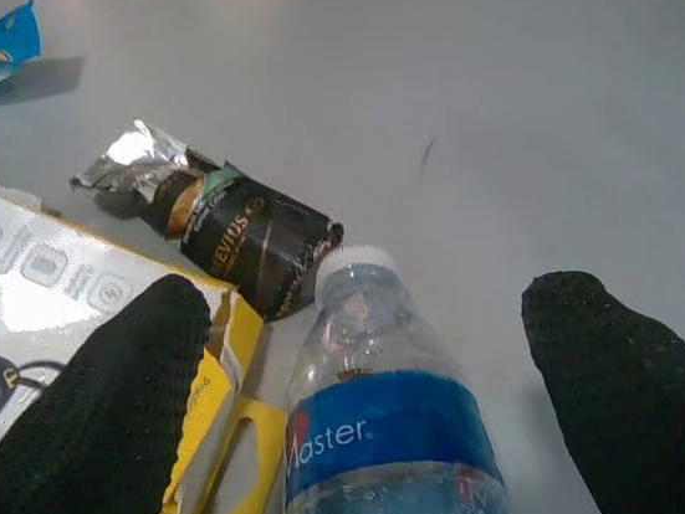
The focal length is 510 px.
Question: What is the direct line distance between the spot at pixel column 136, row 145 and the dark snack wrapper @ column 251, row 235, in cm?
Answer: 8.1 cm.

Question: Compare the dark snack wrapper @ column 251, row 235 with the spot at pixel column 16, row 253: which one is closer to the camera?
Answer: The spot at pixel column 16, row 253.

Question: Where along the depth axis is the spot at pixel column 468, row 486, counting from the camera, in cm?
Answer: 10.7 cm.

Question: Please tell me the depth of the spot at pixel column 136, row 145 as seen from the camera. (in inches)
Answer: 8.8 in.

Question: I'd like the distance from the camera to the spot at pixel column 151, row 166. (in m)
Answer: 0.213 m.

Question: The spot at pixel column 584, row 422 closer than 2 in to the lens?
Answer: No.

